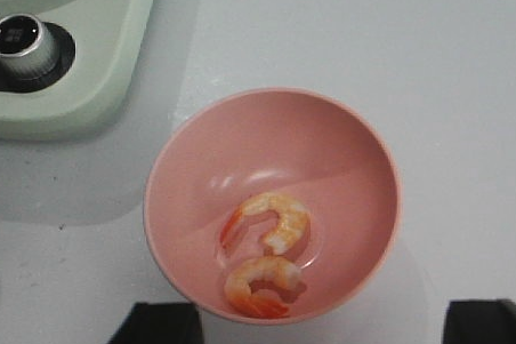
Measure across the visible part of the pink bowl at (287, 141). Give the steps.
Physical span ≈ 13.3 cm
Edges: (145, 206), (398, 206)
Span in pixels = 398 - 145 = 253 px
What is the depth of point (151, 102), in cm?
39.3
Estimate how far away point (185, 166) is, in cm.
32.0
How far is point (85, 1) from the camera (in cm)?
35.4
